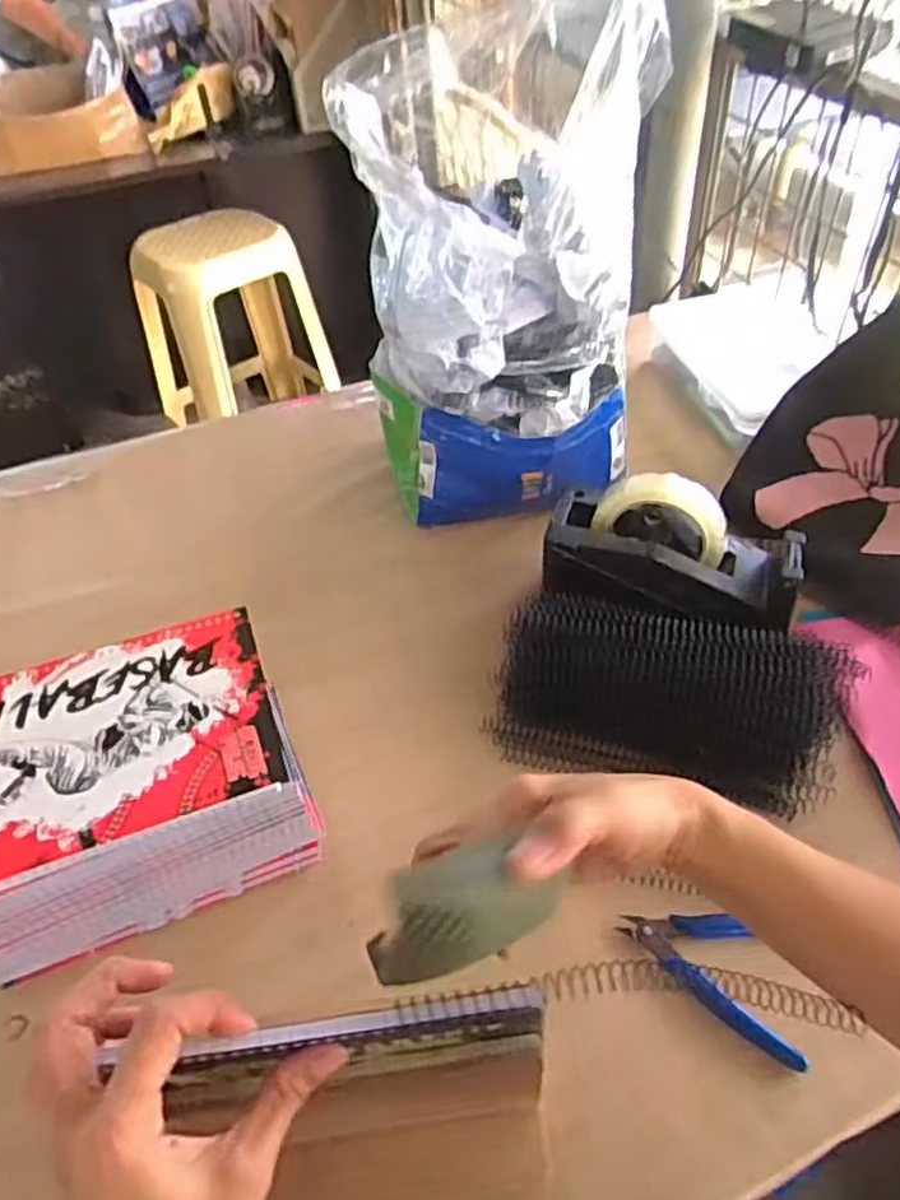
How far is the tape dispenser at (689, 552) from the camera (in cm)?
63.9
